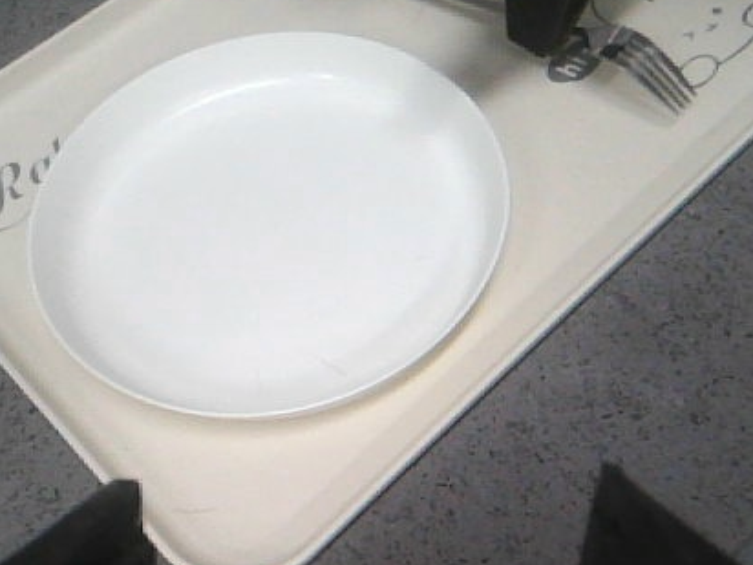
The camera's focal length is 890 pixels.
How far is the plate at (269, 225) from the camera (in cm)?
34.9
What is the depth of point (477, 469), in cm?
30.2
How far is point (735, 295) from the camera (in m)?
0.328
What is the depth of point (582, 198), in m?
0.357
